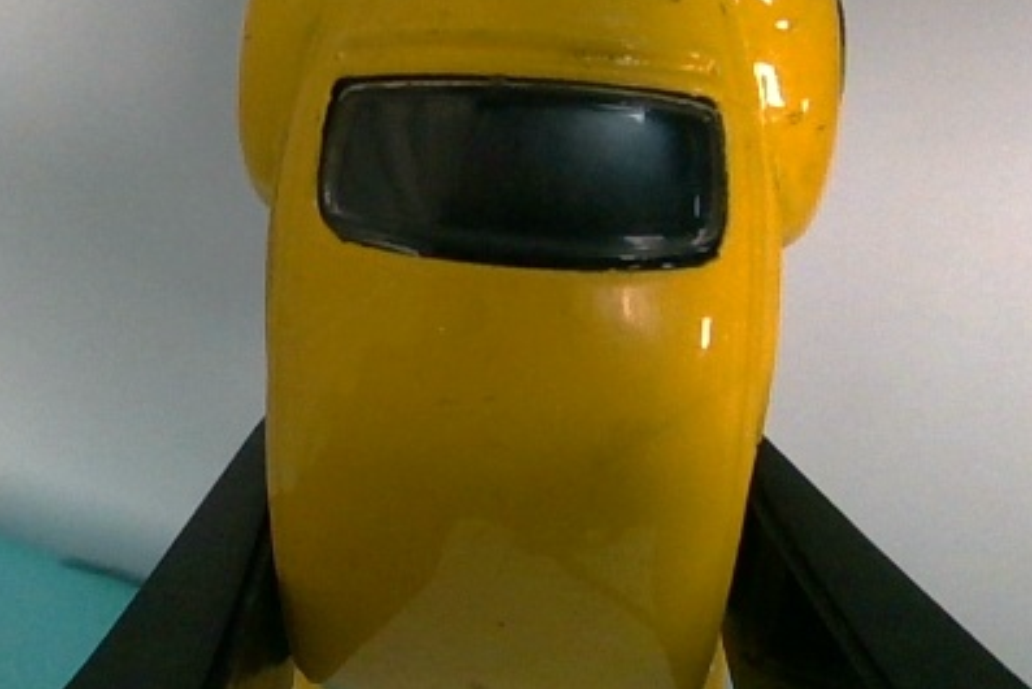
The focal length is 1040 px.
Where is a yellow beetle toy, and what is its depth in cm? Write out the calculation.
Location: (521, 326)
Edges: (269, 276), (781, 276)
Apparent size = 781 - 269 = 512 px
Real size ≈ 3.6 cm
Distance from the camera = focal length * real size / apparent size = 1040 * 3.6 / 512 = 7.3 cm
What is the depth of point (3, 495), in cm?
31.4
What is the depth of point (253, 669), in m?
0.073
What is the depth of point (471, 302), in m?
0.068
